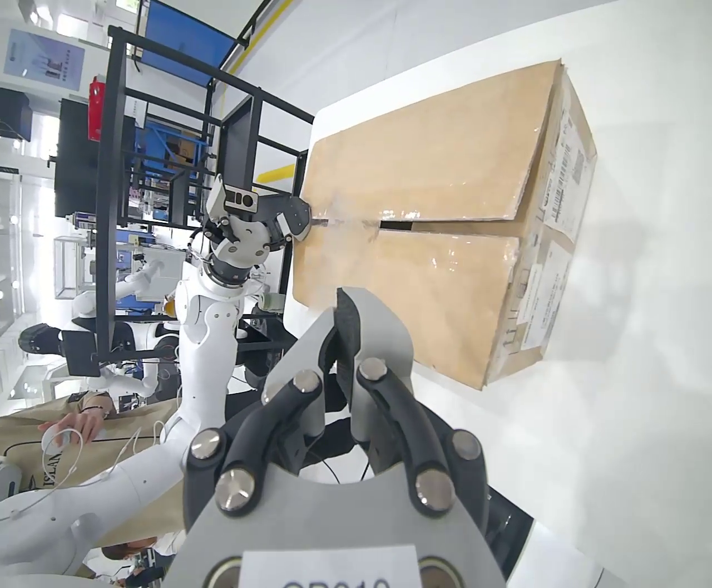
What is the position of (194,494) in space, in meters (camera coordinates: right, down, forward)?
(-0.035, 0.045, 0.060)

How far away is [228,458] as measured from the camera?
0.204ft

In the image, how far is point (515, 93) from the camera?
0.610 ft

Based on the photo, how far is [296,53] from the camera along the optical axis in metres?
1.95

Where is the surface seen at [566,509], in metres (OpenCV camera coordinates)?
(0.247, 0.238, 0.281)

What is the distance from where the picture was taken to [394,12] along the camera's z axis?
126.5cm

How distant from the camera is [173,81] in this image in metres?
2.98

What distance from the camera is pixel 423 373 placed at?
0.44 m

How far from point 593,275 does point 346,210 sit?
0.28 meters

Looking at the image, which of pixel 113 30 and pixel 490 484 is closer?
pixel 490 484

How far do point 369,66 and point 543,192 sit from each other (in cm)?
167.0

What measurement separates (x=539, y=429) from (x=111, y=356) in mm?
921

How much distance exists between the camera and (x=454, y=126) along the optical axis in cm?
22.4

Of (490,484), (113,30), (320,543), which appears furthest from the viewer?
(113,30)

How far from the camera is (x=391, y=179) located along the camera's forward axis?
273mm

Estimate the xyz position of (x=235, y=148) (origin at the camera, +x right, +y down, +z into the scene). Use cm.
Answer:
(-36.5, -47.8, 84.9)

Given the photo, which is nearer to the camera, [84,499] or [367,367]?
[367,367]

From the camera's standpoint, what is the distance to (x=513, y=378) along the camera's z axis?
1.107 feet

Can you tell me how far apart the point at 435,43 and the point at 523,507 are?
5.231ft

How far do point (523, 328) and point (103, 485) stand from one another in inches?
25.61

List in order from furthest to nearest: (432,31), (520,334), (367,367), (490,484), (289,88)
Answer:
1. (289,88)
2. (432,31)
3. (490,484)
4. (520,334)
5. (367,367)

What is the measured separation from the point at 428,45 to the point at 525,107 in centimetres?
138.9

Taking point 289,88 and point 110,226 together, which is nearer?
point 110,226
